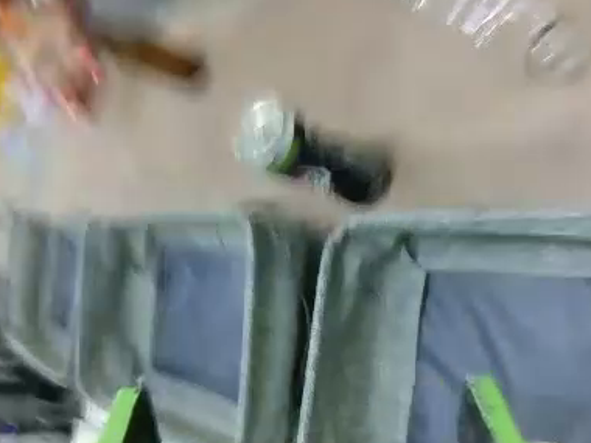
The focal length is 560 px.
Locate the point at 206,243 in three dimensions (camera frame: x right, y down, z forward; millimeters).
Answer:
(-99, 24, 619)

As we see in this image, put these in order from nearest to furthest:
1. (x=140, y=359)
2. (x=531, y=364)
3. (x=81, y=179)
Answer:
(x=531, y=364) → (x=140, y=359) → (x=81, y=179)

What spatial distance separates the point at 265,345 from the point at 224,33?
41.8 centimetres

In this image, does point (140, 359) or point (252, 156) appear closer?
point (252, 156)

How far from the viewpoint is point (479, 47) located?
0.431m

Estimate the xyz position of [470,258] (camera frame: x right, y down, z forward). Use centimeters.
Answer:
(12.6, 2.6, 39.4)

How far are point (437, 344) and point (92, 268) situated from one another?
421 mm

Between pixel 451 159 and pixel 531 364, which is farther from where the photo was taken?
pixel 451 159

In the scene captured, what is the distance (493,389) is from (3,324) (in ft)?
2.964

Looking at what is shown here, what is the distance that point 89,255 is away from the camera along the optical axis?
0.638 m

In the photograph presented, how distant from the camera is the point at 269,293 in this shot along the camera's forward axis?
44.4cm

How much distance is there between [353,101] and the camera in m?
0.515

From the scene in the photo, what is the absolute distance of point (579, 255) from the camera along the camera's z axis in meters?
0.339

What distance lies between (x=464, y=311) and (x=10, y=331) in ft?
2.435

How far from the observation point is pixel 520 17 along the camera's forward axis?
16.07 inches

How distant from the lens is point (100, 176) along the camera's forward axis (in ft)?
2.770

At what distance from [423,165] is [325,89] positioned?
0.474 ft

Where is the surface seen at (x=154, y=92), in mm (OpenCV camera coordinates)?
(-199, -184, 771)

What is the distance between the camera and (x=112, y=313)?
65.7cm

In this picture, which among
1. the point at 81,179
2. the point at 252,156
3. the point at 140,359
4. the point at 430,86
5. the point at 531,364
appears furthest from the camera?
the point at 81,179

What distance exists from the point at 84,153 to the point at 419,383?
0.705 metres

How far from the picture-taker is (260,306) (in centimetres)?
43.8
